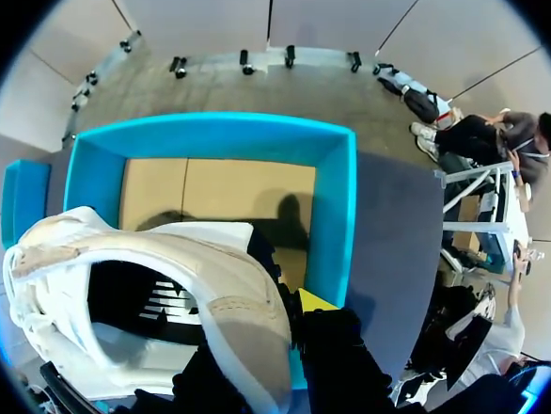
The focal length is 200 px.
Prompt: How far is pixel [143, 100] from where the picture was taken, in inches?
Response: Approximately 42.9 in

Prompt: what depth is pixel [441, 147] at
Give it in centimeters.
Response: Approximately 107.8 cm

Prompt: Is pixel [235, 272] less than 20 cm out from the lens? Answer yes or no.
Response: Yes

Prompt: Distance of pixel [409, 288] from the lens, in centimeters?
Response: Approximately 31.8 cm

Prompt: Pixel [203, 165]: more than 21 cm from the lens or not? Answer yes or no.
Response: Yes

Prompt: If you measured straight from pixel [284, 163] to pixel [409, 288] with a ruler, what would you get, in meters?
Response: Approximately 0.355 m

